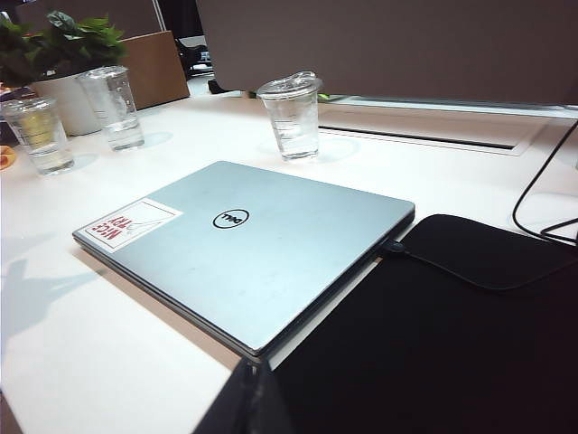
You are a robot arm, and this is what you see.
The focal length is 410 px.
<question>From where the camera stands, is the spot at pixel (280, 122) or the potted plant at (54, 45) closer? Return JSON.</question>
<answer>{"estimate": "spot at pixel (280, 122)"}</answer>
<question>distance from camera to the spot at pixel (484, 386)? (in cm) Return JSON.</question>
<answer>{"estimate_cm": 24.0}</answer>
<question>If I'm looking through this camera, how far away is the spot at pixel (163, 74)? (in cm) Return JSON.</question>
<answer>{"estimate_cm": 112.1}</answer>
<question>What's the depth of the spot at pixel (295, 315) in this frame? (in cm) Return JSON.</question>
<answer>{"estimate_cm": 30.0}</answer>
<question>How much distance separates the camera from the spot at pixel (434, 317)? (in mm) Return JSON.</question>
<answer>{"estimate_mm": 291}</answer>
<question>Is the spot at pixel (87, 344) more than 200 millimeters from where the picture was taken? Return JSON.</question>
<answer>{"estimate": true}</answer>
